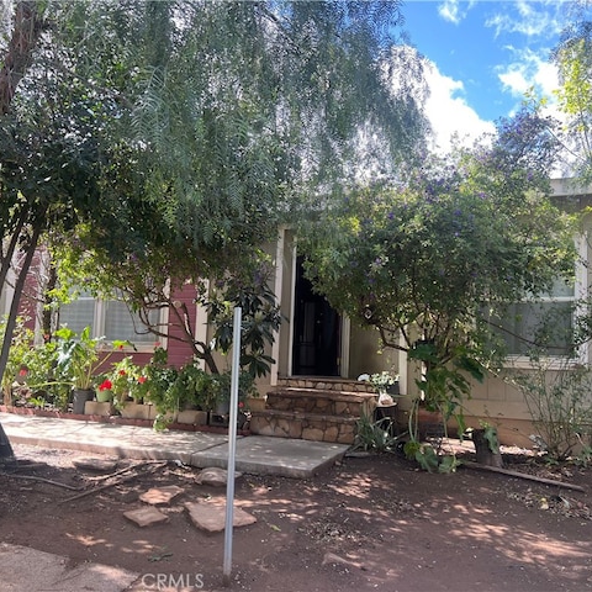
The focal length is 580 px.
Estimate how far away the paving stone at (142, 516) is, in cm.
450.4
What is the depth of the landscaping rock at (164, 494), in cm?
512.5
